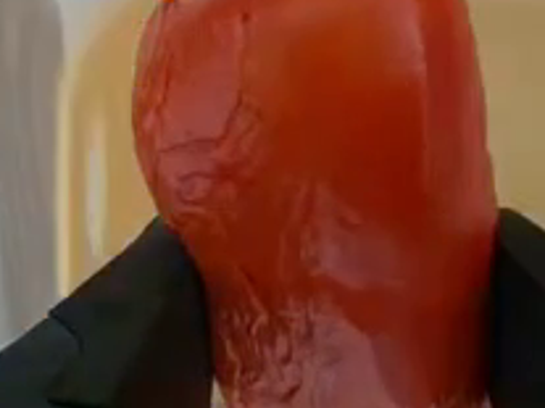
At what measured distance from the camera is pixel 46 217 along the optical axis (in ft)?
0.944

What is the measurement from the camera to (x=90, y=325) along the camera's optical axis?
7.6 centimetres

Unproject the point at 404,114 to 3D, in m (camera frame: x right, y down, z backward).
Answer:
(0.012, -0.008, -0.078)

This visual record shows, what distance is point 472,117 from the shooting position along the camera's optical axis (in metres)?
0.083

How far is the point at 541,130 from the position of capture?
265 mm

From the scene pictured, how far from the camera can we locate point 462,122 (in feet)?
0.267

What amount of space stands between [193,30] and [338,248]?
25mm

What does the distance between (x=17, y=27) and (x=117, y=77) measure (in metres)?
0.070

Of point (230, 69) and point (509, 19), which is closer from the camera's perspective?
point (230, 69)

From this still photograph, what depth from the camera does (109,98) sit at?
0.196 metres

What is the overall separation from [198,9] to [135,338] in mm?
31

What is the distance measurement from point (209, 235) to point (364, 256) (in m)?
0.016

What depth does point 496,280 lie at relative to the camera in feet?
0.304

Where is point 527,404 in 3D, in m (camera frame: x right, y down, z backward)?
(0.025, 0.019, -0.087)

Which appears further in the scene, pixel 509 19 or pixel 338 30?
pixel 509 19

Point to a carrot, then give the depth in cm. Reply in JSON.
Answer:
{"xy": [322, 230], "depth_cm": 8.3}

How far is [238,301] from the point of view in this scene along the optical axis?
0.089m
